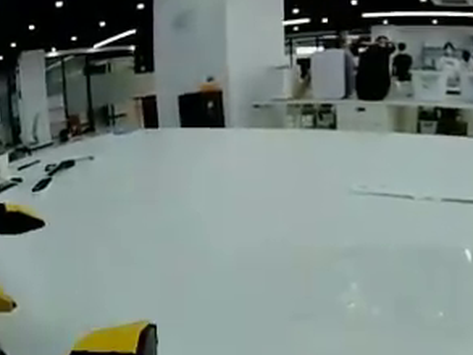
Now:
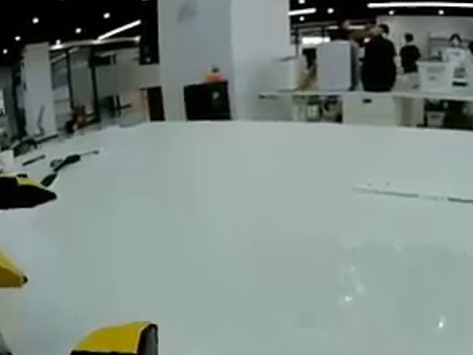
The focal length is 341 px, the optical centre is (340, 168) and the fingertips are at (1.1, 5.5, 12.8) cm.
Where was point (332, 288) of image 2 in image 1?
[330, 290]
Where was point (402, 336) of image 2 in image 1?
[401, 334]
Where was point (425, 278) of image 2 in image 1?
[422, 277]
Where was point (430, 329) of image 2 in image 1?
[429, 328]
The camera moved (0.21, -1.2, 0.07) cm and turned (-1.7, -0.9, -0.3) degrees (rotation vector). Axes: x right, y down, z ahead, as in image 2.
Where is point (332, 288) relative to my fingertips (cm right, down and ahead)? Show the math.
Match in image 1: (330, 290)
Lens distortion: small
With the camera's turn undone = (330, 290) rotated by (1.7, 0.9, 0.3) degrees = (335, 279)
Shift in y = 279 - 288 = -9 px, too small to triangulate
Estimated depth ~ 35.9 cm
Right of the camera ~ -0.8 cm
Down from the camera ~ 13.2 cm
Offset = (right, down, depth) - fingertips = (-0.8, 13.2, 35.9) - (1.1, 5.5, 12.8) = (-1.9, 7.7, 23.1) cm
If I closed now, would that point be between the fingertips? no
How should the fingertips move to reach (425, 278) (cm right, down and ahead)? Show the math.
Match in image 1: (422, 277)
Lens distortion: small
With the camera's turn undone = (422, 277) rotated by (1.7, 0.9, 0.3) degrees = (426, 267)
Shift in y = 267 - 278 = -11 px
Pixels from centre = 267 - 168 = 99 px
Depth = (focal length * move down - pixels from centre * move ahead) / shift = (341 * (-1.2) - 99 * 0.07) / (-11) = (-409.2 - 6.93) / (-11) = -416.13 / (-11) = 37.8 cm
Right of the camera ~ 10.0 cm
Down from the camera ~ 12.9 cm
Offset = (right, down, depth) - fingertips = (10.0, 12.9, 37.8) - (1.1, 5.5, 12.8) = (8.9, 7.4, 25.0) cm
If I closed now, would that point be between the fingertips? no
